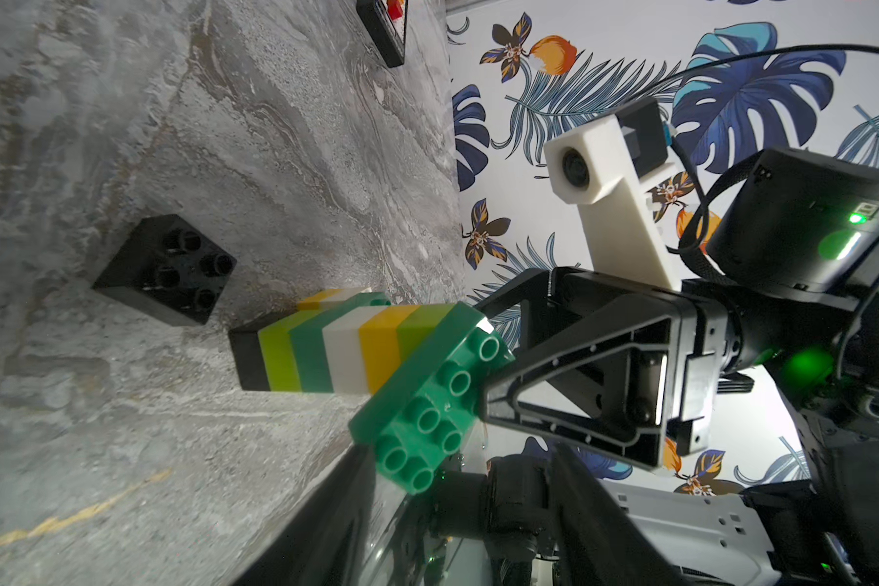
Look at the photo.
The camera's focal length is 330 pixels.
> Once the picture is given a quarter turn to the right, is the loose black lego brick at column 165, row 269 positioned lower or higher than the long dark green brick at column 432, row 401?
higher
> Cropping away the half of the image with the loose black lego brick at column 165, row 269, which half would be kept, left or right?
right
